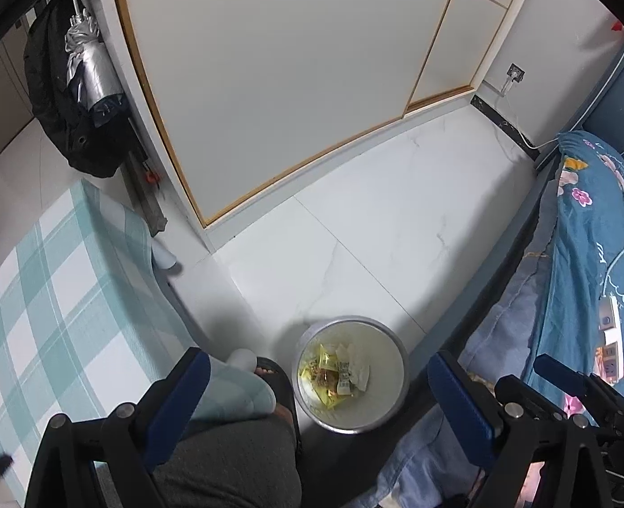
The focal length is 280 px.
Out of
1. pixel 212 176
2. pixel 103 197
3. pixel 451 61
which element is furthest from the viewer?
pixel 451 61

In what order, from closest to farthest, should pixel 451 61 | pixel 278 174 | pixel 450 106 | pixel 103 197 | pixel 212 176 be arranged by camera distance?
pixel 103 197 → pixel 212 176 → pixel 278 174 → pixel 451 61 → pixel 450 106

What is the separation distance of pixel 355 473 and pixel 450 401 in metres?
0.331

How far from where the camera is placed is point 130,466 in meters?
0.041

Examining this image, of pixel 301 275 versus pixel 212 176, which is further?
pixel 301 275

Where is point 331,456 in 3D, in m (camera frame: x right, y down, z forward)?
(0.033, 0.342, 0.379)

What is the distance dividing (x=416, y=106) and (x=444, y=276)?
2.119 ft

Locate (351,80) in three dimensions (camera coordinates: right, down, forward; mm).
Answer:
(88, -403, 542)

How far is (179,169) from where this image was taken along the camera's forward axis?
1.398 feet

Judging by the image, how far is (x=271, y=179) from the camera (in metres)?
0.658

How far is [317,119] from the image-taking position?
1.936 feet

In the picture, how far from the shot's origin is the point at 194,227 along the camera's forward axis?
61.7cm

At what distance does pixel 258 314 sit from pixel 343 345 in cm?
22.2

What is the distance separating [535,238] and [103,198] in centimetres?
76.7

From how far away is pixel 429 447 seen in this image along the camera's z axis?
23.8 centimetres

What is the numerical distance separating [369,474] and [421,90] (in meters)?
1.070

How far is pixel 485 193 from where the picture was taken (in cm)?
90.9

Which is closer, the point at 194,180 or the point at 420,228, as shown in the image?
the point at 194,180

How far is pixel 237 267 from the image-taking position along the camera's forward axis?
69.6 cm

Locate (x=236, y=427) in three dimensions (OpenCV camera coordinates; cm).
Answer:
(-8.4, 18.6, 24.9)

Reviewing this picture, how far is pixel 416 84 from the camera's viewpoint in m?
0.738

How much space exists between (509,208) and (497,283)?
0.655 meters

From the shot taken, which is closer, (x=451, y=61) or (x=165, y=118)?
(x=165, y=118)
